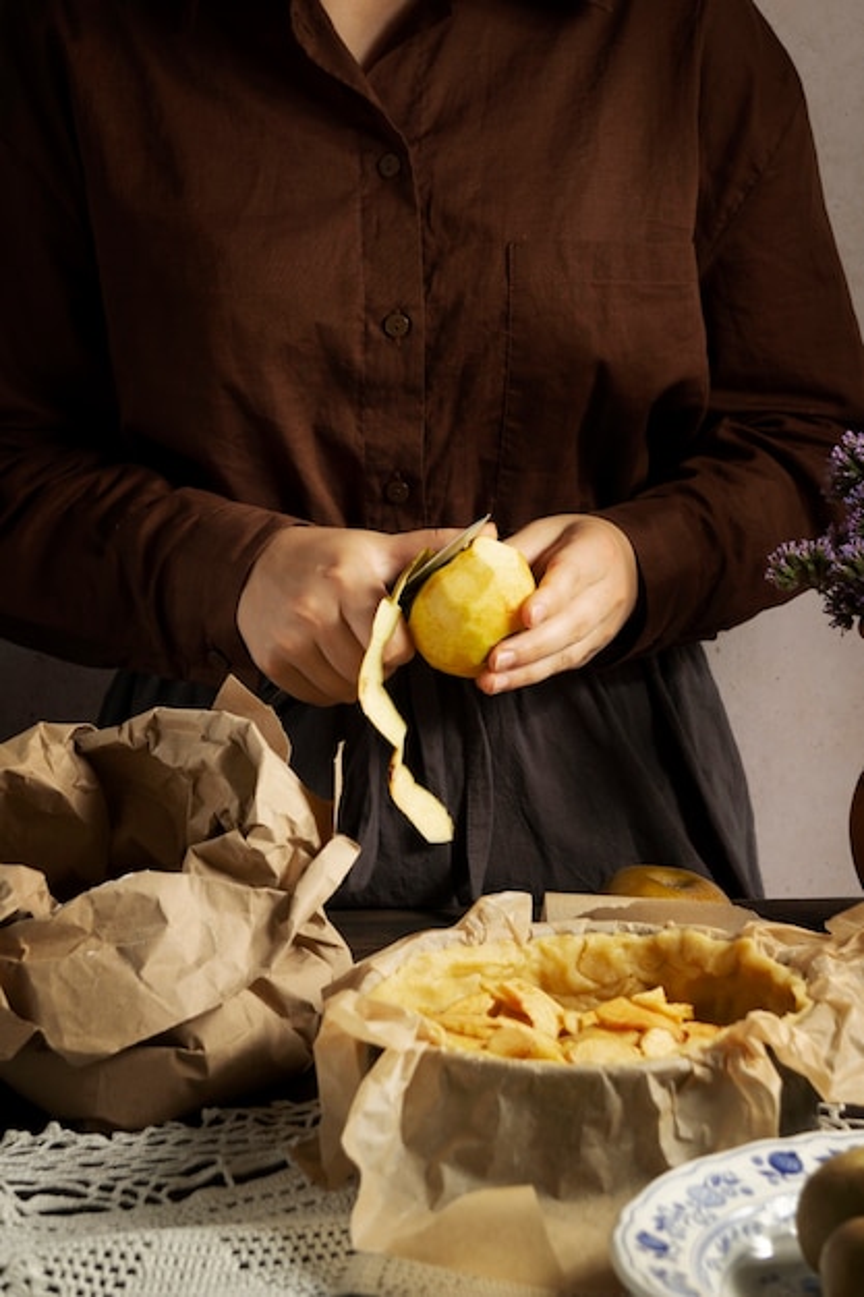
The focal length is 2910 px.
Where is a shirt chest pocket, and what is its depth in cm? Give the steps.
Location: (595, 367)
Endpoints: (548, 510), (637, 243)
Span in the image = sqrt((637 - 548)^2 + (510 - 243)^2) = 281 px
Physical span: about 15.0 cm
Distance from the camera = focal length * physical span / span in the image = 2910 * 15.0 / 281 = 155.3 cm
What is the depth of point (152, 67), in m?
1.55
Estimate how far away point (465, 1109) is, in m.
1.00
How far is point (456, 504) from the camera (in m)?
1.55
